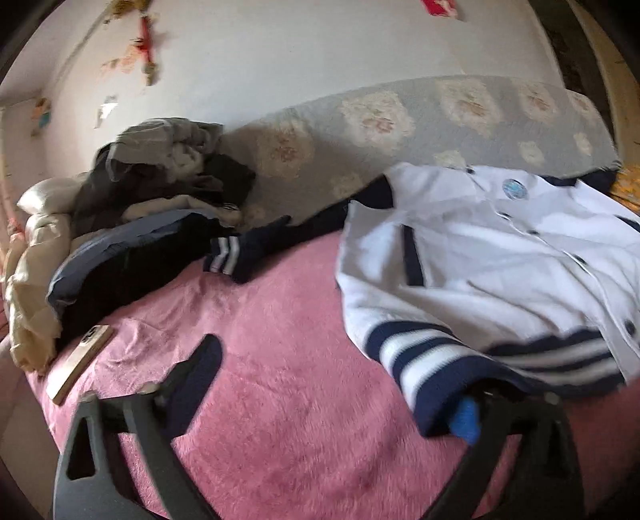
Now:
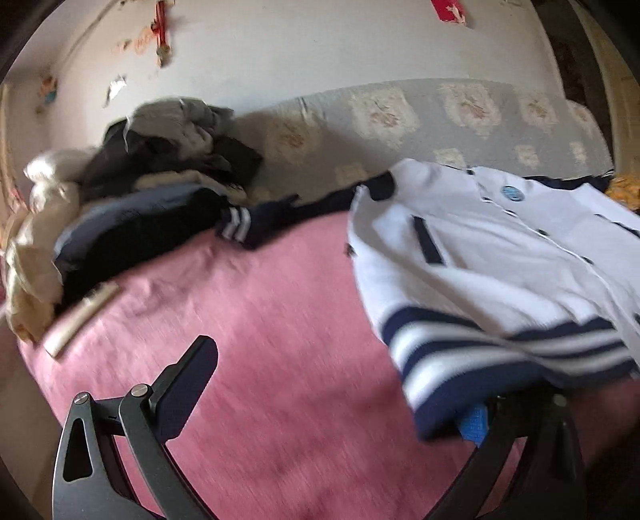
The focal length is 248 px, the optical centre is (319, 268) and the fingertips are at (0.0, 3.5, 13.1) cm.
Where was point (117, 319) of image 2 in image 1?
[107, 367]
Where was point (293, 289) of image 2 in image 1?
[279, 329]
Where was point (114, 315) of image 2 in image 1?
[105, 363]
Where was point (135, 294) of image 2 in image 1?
[125, 339]
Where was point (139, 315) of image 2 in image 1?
[128, 363]
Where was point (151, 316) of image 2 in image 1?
[139, 365]
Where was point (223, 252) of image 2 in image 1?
[212, 287]
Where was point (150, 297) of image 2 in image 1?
[137, 344]
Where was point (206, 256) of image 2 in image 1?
[194, 293]
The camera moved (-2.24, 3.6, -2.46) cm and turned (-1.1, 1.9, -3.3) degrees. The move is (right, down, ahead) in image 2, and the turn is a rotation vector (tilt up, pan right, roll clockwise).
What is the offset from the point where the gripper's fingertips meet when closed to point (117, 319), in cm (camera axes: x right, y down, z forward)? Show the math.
In image 1: (107, 367)
Lens distortion: too large to triangulate
Depth by eye ≈ 19.5 cm
Right of the camera ≈ -21.7 cm
Down from the camera ≈ 5.5 cm
From the fingertips = (right, down, depth) - fingertips = (-21.7, 5.5, 19.5) - (0.0, 3.5, 13.1) = (-21.7, 2.0, 6.4) cm
Would closing now pinch that exact spot? no
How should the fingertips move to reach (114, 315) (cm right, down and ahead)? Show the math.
In image 1: (105, 363)
Lens distortion: too large to triangulate
Depth by eye ≈ 19.8 cm
Right of the camera ≈ -22.5 cm
Down from the camera ≈ 5.2 cm
From the fingertips = (right, down, depth) - fingertips = (-22.5, 5.2, 19.8) - (0.0, 3.5, 13.1) = (-22.5, 1.7, 6.7) cm
Would closing now pinch that exact spot? no
